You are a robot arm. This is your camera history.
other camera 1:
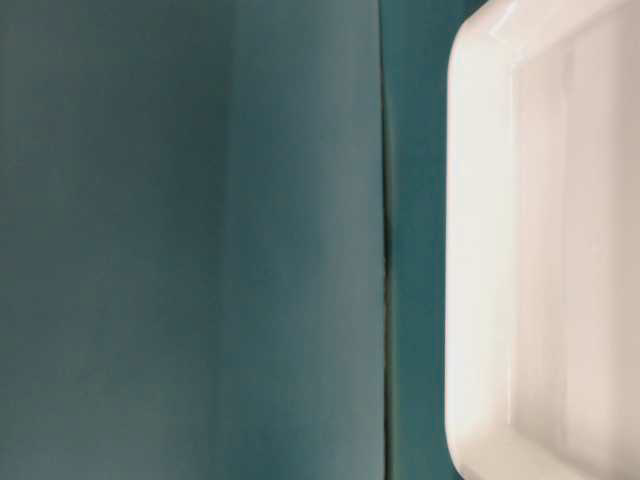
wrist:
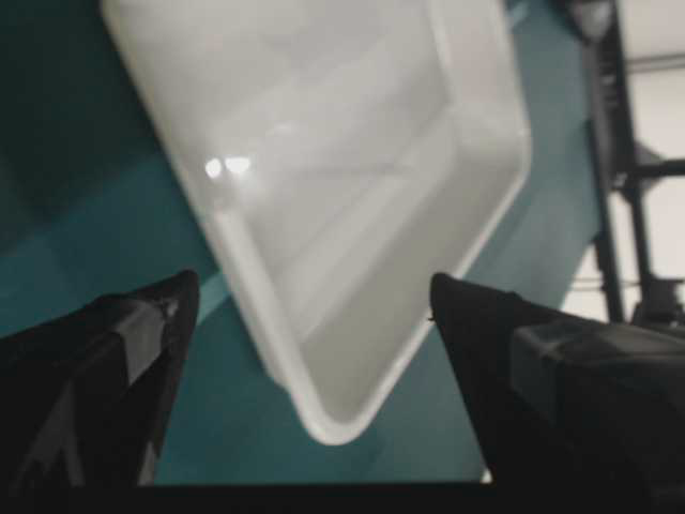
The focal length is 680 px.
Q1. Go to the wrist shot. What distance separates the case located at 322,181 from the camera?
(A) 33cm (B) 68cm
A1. A

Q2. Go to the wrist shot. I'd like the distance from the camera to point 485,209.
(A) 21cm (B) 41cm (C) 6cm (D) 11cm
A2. B

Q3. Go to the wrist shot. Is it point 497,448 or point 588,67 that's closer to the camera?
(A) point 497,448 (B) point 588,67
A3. A

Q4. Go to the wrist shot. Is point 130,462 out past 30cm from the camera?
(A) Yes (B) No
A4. B

